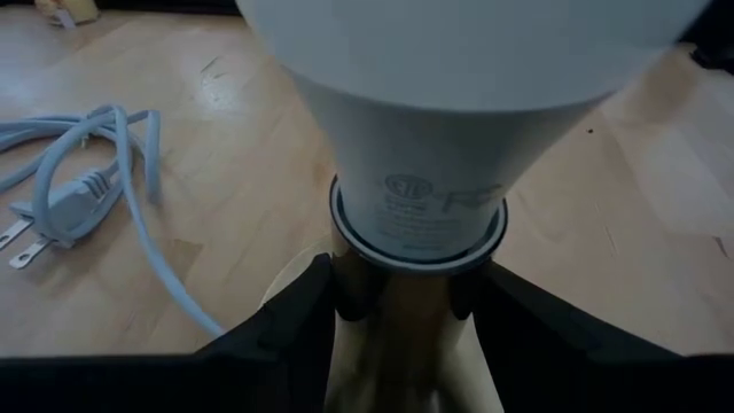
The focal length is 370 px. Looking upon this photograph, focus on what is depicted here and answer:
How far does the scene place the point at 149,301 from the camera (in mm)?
151

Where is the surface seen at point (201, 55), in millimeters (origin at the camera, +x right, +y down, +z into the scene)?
(-145, -132, 316)

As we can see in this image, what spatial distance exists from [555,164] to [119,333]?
9.13 inches

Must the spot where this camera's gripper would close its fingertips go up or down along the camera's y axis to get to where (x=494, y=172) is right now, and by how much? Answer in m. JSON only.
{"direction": "up", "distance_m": 0.025}

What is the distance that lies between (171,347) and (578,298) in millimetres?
163

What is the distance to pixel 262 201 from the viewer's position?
193mm

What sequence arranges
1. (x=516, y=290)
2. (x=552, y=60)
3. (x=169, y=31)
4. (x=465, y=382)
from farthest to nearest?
(x=169, y=31) > (x=465, y=382) > (x=516, y=290) > (x=552, y=60)

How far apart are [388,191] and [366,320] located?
0.156 feet

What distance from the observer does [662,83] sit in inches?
11.43

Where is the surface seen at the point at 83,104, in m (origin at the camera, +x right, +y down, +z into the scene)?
(-0.203, -0.074, 0.260)

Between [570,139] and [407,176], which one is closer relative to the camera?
[407,176]

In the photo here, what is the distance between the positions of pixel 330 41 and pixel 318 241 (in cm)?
13.3

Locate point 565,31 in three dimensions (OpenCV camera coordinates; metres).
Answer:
(0.022, -0.020, 0.041)

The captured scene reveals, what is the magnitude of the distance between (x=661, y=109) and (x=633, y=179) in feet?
0.318

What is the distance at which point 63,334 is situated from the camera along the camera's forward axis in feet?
0.463

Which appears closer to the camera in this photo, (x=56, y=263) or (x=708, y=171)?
(x=56, y=263)

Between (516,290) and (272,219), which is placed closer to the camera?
(516,290)

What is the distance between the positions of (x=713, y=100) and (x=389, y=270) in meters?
0.329

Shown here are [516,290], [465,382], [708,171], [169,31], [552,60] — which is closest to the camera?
[552,60]

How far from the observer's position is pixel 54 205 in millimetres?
160

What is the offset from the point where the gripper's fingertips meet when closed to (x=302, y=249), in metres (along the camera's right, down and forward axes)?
(-0.041, -0.001, 0.061)

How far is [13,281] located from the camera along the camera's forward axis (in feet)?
0.516

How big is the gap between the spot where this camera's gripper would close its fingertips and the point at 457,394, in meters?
0.050

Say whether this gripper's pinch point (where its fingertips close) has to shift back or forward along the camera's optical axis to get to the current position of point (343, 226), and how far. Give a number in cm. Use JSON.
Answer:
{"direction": "back", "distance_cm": 2.8}

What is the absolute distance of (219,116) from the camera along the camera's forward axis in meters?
0.250

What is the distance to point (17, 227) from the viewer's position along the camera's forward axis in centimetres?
17.7

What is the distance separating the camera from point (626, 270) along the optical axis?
0.165 meters
